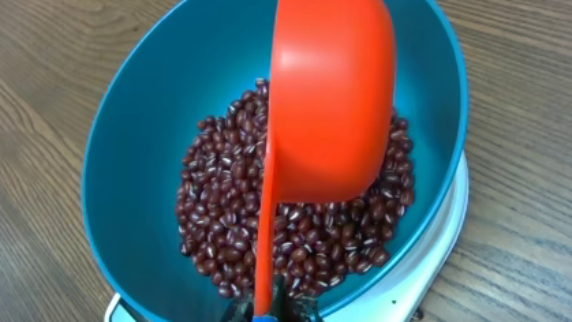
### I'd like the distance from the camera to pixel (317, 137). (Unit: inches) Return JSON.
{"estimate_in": 4.1}

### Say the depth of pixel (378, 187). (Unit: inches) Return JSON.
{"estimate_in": 8.0}

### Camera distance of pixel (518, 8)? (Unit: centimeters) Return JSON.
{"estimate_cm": 26.4}

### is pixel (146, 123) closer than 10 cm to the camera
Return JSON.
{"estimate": false}

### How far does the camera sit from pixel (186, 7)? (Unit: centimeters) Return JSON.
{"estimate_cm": 22.0}

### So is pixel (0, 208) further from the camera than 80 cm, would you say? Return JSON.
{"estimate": false}

